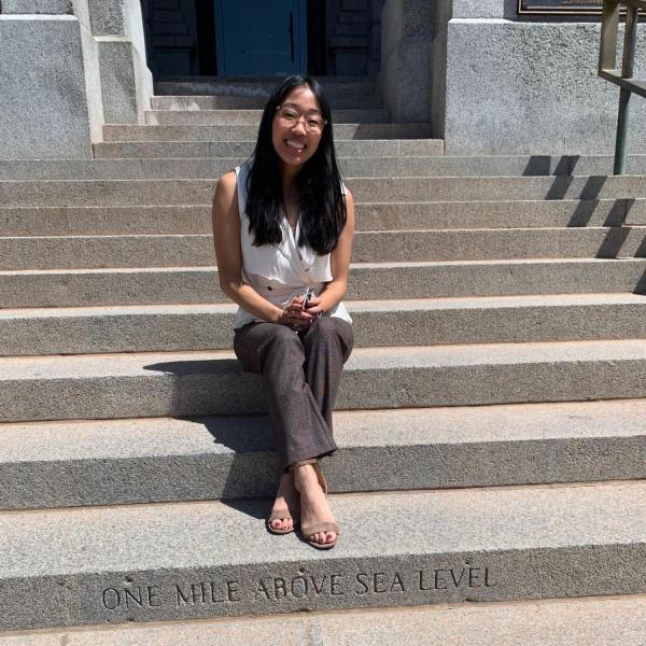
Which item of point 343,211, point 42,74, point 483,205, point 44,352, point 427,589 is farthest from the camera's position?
point 42,74

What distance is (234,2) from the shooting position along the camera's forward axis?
8.27 metres

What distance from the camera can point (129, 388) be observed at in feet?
8.39

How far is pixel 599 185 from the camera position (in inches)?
159

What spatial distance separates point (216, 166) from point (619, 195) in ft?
9.21

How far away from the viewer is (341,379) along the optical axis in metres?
2.61

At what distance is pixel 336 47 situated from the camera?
8.54 meters

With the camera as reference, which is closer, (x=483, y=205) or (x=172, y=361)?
(x=172, y=361)

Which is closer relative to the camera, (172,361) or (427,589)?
(427,589)

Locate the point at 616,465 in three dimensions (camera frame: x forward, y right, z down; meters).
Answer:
(2.40, 1.20, 0.58)

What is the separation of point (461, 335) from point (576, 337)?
23.8 inches

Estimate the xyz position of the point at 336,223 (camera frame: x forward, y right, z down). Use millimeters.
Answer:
(2393, 55, -406)

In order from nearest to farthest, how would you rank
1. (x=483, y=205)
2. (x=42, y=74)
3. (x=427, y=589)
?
(x=427, y=589) < (x=483, y=205) < (x=42, y=74)

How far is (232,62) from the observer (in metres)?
8.47

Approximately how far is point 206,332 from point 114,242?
900 millimetres

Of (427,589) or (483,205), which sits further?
(483,205)

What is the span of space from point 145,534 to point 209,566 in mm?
312

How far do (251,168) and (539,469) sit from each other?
1695mm

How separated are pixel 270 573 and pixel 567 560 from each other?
1.03 metres

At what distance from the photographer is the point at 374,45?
8.42 meters

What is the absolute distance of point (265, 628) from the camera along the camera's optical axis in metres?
1.95

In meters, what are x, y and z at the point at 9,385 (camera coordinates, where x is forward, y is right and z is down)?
(2.52, -1.35, 0.27)

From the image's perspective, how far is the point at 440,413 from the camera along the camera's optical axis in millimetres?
2627
